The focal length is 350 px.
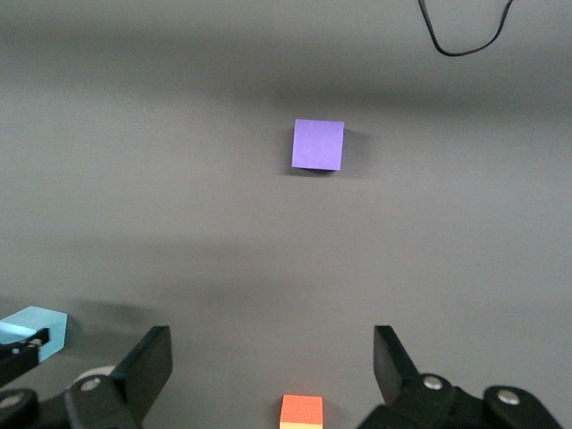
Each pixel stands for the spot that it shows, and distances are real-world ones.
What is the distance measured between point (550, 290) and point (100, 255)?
0.675m

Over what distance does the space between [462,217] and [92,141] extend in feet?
1.820

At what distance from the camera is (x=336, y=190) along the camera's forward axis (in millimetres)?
498

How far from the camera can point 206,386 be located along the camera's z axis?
0.551 meters

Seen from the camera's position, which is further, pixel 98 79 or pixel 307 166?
pixel 98 79

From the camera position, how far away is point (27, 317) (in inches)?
20.69

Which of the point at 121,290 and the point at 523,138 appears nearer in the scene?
the point at 523,138

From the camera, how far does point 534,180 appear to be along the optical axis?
0.477 m

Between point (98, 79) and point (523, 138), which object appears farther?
point (98, 79)

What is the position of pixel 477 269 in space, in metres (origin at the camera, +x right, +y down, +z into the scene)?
(0.274, 0.078, 0.497)

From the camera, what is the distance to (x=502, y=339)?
50.7 cm

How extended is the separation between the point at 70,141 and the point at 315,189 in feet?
1.238

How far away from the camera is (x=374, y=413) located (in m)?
0.086

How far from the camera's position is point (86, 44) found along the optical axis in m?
0.499

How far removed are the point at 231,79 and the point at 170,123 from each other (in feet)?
0.361

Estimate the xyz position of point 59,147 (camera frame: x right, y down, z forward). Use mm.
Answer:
(-348, -105, 520)

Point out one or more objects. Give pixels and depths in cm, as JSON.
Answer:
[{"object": "orange block", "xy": [301, 412], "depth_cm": 50.6}, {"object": "purple block", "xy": [317, 144], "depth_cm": 43.6}, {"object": "blue block", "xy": [54, 331], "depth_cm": 53.0}]

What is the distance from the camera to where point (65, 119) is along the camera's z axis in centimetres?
51.5
